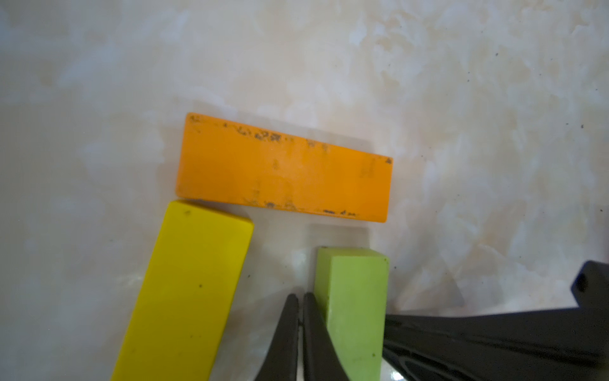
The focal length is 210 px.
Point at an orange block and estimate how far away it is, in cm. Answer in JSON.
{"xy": [284, 168], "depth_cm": 8.3}
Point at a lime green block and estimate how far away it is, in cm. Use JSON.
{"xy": [352, 307], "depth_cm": 8.5}
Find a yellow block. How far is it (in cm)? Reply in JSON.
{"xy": [187, 290], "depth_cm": 7.3}
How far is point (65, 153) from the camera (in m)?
0.075
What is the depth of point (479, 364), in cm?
7.7
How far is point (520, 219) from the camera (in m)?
0.141
